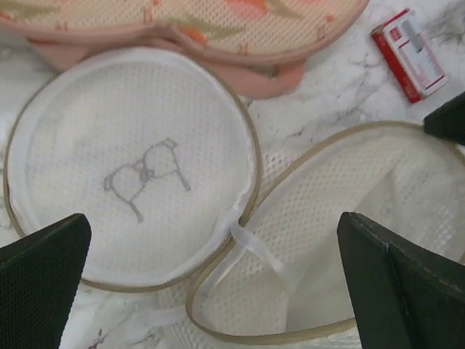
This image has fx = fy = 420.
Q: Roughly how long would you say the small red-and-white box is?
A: 7.0 centimetres
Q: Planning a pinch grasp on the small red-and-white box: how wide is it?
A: 3.7 centimetres
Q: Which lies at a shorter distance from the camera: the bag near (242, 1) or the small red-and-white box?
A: the bag
